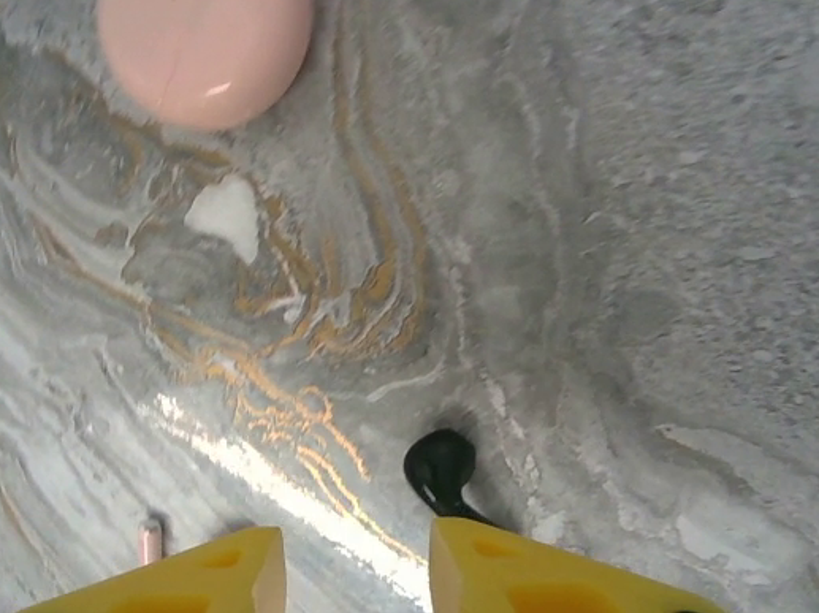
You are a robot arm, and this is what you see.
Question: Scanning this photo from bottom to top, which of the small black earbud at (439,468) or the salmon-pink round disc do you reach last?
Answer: the salmon-pink round disc

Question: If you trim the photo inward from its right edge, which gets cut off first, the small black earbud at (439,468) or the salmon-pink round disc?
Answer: the small black earbud

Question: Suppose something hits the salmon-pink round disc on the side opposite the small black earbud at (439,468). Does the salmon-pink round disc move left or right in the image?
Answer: right

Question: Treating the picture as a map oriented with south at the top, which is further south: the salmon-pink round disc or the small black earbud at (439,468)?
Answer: the salmon-pink round disc

